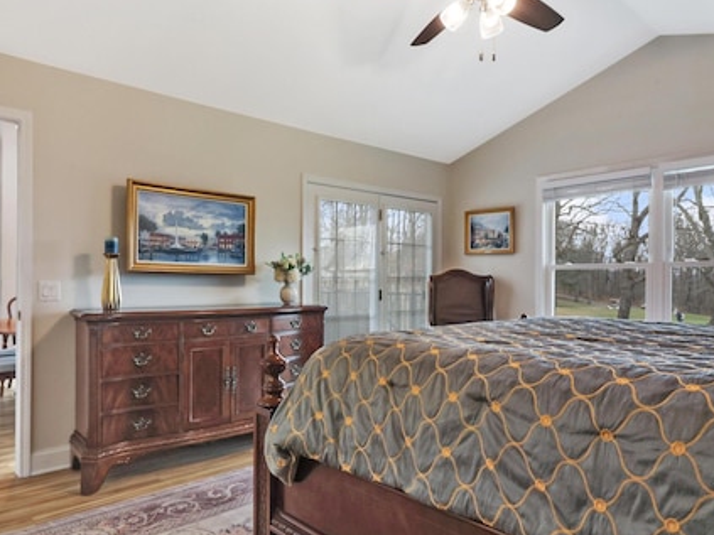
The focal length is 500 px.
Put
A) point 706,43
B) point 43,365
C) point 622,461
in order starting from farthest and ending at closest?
1. point 706,43
2. point 43,365
3. point 622,461

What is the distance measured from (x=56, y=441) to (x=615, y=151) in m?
4.75

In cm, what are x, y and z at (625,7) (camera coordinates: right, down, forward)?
(190, -184, 381)

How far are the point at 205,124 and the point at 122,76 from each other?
64 centimetres

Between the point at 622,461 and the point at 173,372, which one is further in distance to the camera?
the point at 173,372

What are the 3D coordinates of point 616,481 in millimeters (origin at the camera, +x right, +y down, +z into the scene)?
(558, 465, 1108)

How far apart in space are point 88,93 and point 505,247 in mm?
3828

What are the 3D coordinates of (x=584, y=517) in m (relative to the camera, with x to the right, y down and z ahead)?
(0.50, 0.56, 1.13)

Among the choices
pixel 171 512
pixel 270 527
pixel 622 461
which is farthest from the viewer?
pixel 171 512

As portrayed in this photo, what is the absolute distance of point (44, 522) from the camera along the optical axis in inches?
89.4

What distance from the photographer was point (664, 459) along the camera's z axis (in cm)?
106

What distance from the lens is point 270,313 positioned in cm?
348

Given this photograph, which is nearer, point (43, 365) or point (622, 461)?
point (622, 461)

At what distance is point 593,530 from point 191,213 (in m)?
3.13

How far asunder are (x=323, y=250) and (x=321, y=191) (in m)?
0.52

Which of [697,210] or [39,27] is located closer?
[39,27]

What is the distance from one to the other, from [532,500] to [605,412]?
272 mm

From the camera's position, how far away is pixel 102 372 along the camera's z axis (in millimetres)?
2720

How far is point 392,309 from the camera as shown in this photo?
16.8ft

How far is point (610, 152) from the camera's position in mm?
4473

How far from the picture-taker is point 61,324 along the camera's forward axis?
3.00 meters

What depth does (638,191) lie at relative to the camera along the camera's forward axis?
440cm

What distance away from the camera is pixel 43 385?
9.56ft
